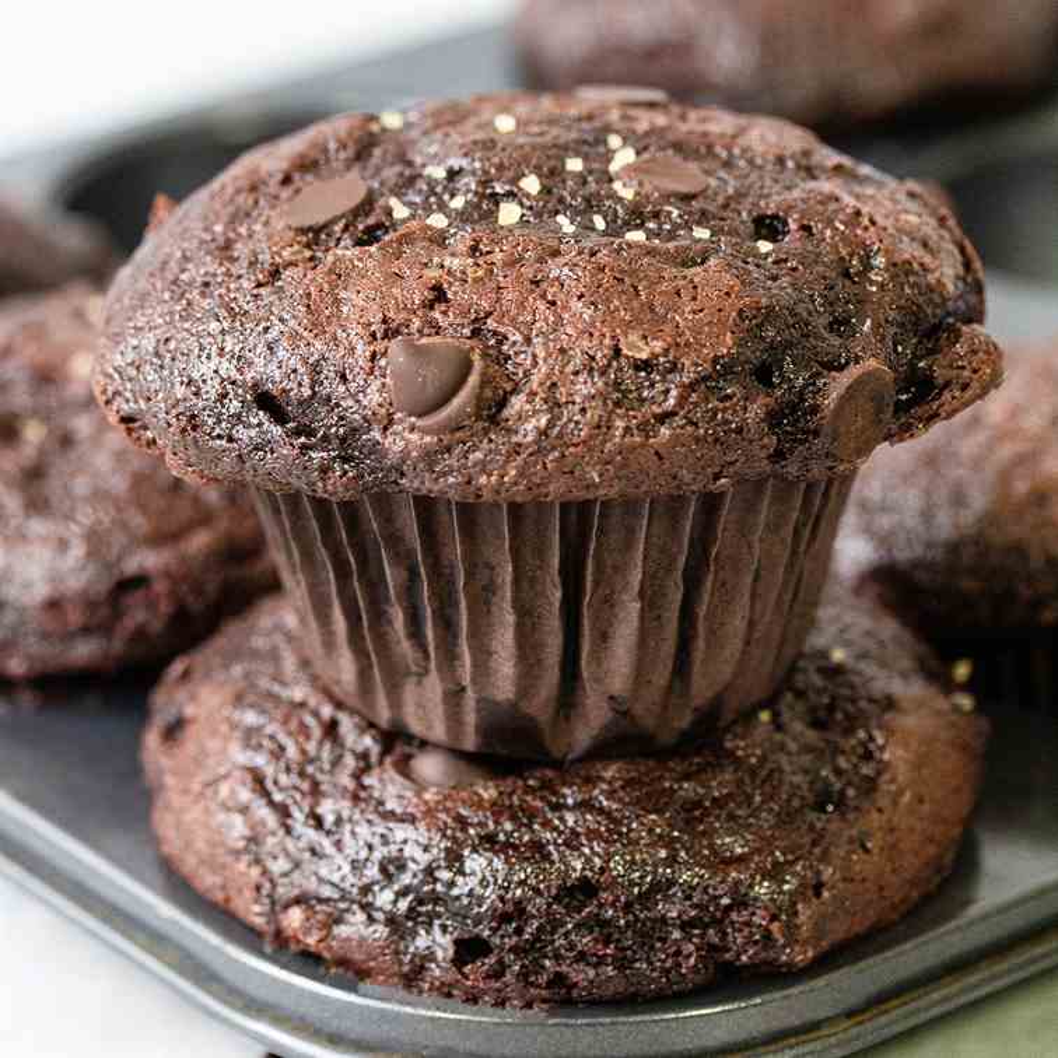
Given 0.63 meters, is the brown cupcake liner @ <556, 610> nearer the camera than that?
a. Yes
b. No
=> a
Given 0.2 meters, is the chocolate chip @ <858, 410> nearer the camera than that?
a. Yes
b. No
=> b
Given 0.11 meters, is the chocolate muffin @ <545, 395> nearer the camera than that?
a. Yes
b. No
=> b
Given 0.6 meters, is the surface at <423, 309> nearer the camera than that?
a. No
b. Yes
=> b
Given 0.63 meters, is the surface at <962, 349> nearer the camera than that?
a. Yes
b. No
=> a
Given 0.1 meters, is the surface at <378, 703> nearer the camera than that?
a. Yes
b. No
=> b
